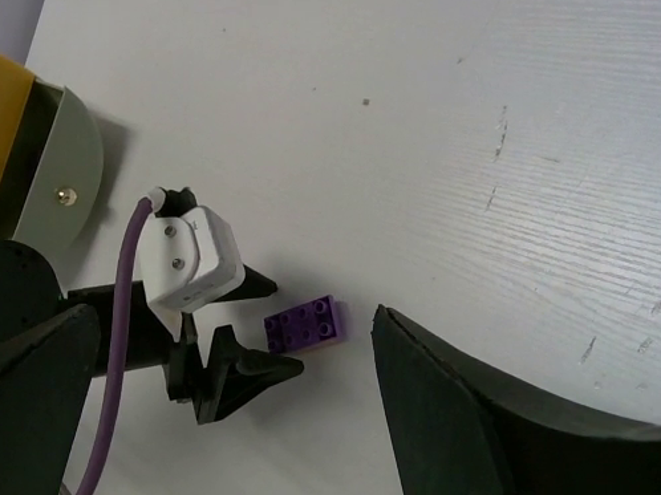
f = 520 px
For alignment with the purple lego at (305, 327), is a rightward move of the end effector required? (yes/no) yes
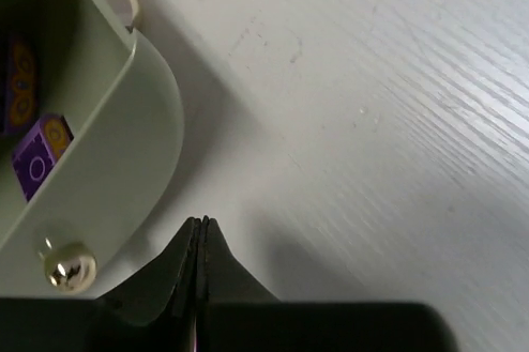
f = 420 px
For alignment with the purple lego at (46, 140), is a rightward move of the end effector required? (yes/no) no
